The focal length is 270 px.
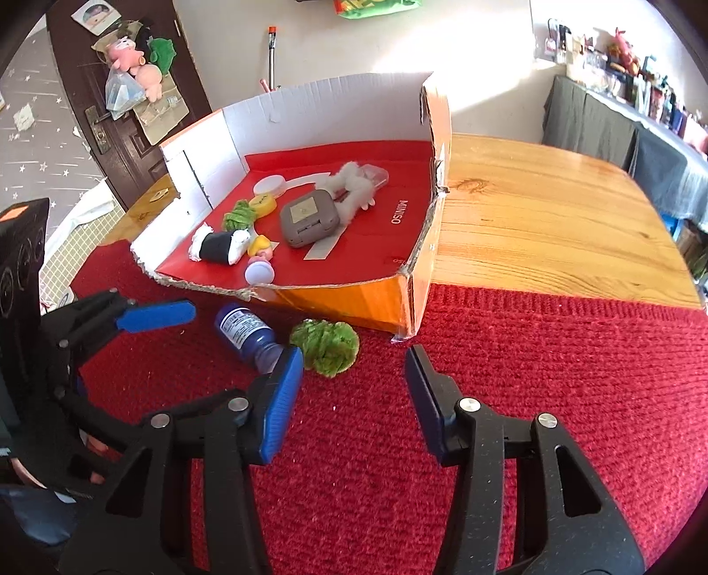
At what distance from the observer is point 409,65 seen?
89.3 cm

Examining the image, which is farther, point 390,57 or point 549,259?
point 390,57

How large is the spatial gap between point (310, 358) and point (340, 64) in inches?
52.50

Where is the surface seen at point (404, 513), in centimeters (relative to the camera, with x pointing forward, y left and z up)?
(9.2, -2.4, -10.9)

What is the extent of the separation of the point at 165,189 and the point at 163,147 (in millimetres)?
301

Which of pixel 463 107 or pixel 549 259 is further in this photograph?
pixel 463 107

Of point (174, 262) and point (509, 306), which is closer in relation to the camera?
point (509, 306)

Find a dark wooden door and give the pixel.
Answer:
[89,89]

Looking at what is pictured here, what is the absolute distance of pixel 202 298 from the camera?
0.208m

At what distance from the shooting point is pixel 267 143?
310 mm

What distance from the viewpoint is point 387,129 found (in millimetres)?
253

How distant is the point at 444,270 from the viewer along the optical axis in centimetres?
18.4

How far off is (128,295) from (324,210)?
255 millimetres

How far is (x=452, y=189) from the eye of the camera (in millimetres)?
247

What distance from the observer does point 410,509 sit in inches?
3.63

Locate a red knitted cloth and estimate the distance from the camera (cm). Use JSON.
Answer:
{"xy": [552, 376], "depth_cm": 11.5}

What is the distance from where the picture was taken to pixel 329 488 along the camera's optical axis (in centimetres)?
10.6

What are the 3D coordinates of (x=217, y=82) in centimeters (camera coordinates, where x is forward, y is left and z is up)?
(112.9, 79.1, 116.9)

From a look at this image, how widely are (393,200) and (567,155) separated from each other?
29.7 centimetres
